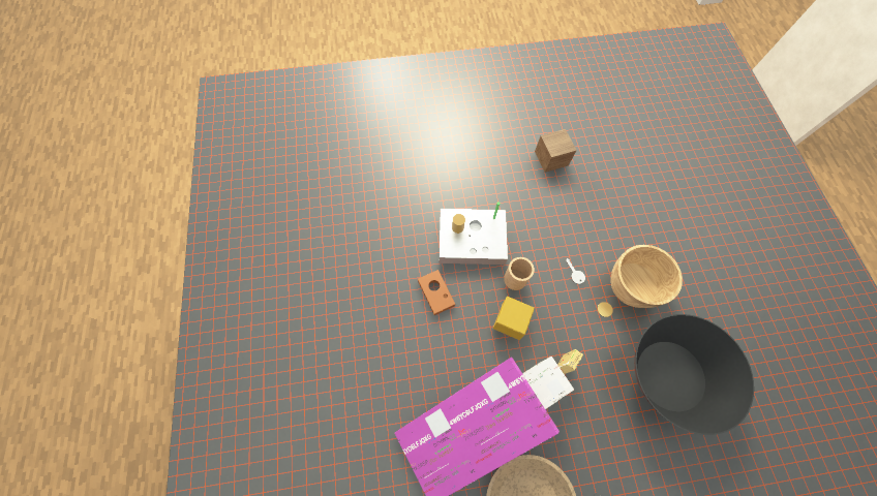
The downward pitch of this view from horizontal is 68 degrees.
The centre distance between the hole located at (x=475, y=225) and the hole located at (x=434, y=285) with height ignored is 5 in.
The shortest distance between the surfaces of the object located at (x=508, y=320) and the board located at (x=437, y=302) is 3 in.
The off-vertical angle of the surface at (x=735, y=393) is 24 degrees.
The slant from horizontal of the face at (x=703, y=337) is 64 degrees.
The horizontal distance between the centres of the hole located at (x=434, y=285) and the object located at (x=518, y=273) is 6 in.
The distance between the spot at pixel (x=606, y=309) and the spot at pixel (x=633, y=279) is 3 in.
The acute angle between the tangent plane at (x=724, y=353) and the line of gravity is 25 degrees.
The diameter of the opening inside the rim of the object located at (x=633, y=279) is 4 in.
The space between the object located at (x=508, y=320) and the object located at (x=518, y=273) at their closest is 1 in.
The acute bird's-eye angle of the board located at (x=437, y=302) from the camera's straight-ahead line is 27 degrees.
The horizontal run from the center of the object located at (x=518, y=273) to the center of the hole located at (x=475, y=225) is 4 in.
